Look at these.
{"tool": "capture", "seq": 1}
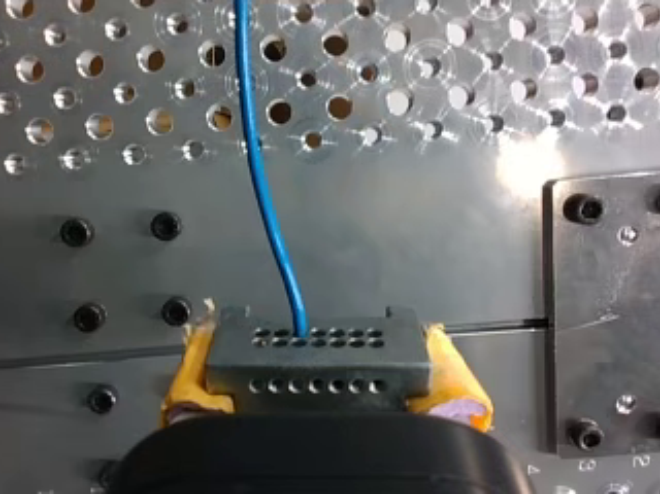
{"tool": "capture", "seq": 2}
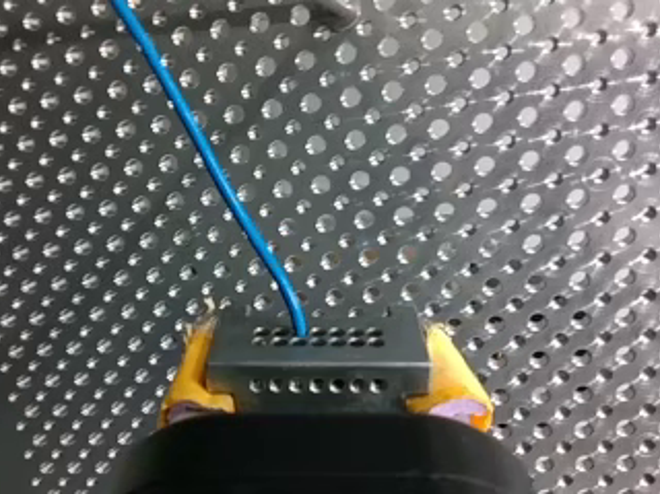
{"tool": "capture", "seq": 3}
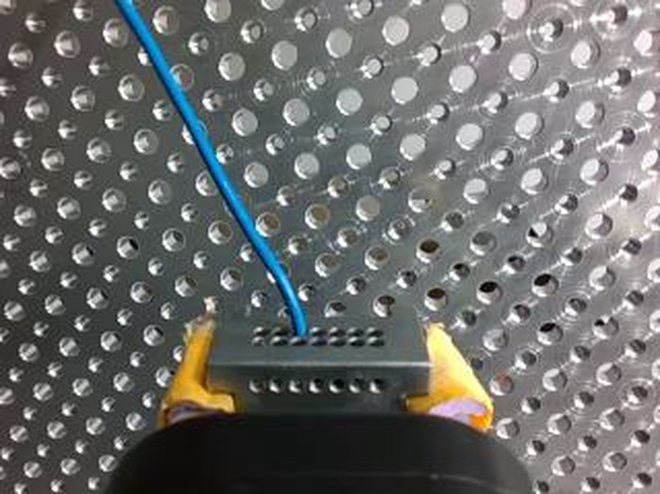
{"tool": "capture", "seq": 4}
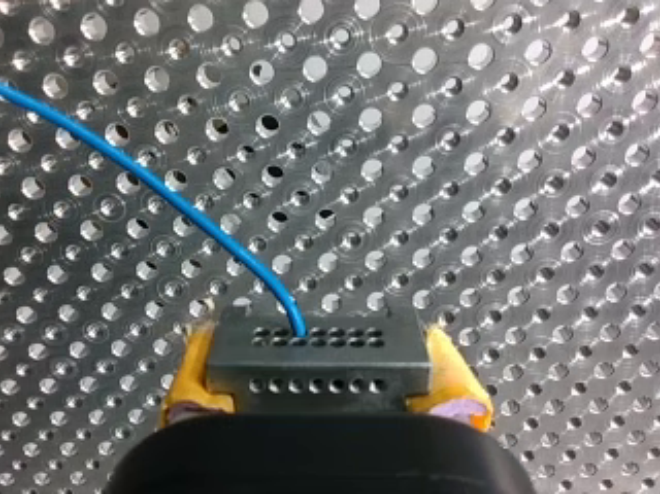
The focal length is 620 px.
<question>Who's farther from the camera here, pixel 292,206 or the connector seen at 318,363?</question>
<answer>pixel 292,206</answer>
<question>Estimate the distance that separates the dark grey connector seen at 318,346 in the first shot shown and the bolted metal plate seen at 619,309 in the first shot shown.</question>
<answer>14.3 cm</answer>
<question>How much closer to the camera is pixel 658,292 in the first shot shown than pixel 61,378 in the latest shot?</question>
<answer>8.1 cm</answer>
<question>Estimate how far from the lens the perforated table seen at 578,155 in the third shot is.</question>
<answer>22.4 cm</answer>
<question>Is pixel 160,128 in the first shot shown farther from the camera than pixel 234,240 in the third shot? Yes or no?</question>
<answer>no</answer>
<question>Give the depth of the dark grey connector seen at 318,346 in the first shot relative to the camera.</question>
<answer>11.5 cm</answer>
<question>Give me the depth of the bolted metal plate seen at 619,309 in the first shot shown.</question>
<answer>21.6 cm</answer>
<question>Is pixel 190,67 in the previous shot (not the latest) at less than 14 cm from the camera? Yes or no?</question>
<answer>no</answer>
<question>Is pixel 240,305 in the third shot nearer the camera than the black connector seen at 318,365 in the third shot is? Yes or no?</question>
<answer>no</answer>
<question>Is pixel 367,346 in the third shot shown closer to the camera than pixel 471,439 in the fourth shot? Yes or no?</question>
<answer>no</answer>
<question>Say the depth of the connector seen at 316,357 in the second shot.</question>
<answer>11.2 cm</answer>
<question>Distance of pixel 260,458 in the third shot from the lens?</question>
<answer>7.4 cm</answer>
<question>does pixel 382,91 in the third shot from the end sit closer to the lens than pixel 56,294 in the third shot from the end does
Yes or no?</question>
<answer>yes</answer>
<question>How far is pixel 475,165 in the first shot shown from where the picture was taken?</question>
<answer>21.1 cm</answer>
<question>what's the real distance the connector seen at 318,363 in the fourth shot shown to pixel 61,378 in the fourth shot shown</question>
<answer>22.9 cm</answer>
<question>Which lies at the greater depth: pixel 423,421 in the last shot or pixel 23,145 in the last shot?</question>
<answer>pixel 23,145 in the last shot</answer>
